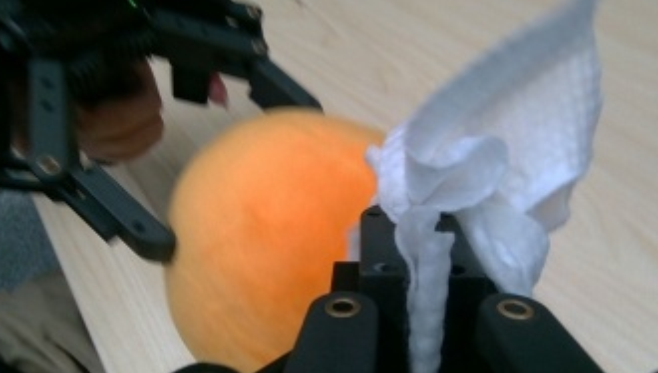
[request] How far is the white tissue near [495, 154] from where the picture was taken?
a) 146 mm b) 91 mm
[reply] b) 91 mm
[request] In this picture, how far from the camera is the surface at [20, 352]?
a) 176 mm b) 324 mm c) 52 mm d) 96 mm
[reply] b) 324 mm
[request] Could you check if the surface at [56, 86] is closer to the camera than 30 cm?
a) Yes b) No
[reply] a) Yes
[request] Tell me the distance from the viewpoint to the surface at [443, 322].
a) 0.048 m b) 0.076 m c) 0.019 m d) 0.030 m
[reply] b) 0.076 m
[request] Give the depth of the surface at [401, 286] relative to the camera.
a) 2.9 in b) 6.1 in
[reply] a) 2.9 in
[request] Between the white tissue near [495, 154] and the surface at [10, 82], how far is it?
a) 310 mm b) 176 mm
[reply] b) 176 mm
